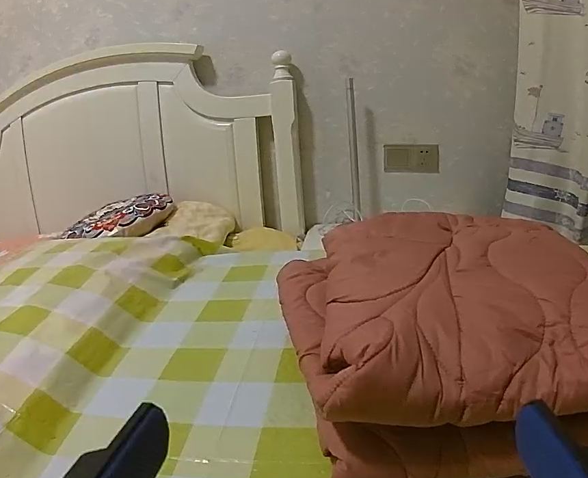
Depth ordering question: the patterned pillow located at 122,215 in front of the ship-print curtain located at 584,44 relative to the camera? No.
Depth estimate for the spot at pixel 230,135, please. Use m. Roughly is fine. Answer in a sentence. From the viewpoint of this photo, the spot at pixel 230,135 is 1.18 meters away.
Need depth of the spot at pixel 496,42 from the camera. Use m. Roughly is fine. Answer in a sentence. From the viewpoint of this photo, the spot at pixel 496,42 is 1.03 meters away.
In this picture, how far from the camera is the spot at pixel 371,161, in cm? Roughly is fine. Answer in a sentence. The spot at pixel 371,161 has a depth from the camera of 119 centimeters.
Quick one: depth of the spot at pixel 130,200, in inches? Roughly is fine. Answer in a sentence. Along the camera's viewing axis, the spot at pixel 130,200 is 44 inches out.
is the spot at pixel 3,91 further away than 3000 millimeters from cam No.
